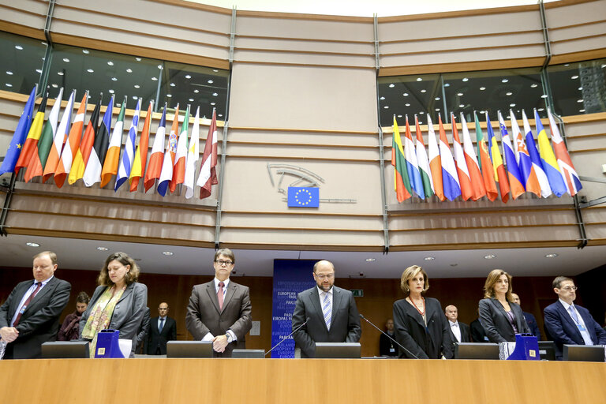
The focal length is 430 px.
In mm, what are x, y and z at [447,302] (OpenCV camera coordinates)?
(3026, 2114, 9047)

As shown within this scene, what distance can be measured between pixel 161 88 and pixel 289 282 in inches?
156

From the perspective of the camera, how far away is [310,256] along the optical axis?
733 centimetres

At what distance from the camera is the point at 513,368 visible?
7.34 feet

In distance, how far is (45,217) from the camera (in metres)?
6.03

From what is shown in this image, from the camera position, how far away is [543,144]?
6.68m

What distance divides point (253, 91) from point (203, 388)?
602 cm

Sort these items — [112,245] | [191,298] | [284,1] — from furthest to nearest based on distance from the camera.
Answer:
[284,1], [112,245], [191,298]

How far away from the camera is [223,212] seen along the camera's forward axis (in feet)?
21.9

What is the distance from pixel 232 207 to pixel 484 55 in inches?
203

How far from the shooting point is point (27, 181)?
5.95m

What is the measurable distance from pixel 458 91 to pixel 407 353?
18.3 feet

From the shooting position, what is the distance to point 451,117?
23.3 feet

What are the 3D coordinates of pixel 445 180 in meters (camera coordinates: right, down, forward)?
(2.20, -0.34, 6.66)

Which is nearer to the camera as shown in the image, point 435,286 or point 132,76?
point 132,76

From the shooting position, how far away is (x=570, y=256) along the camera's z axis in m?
7.20

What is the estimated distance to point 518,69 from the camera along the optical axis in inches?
301

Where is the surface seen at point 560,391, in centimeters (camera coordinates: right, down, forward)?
(131, 97, 219)

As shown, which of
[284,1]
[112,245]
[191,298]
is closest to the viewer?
[191,298]

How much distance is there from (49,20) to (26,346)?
5620 mm

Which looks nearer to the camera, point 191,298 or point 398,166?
point 191,298

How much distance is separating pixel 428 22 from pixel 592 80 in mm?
2935
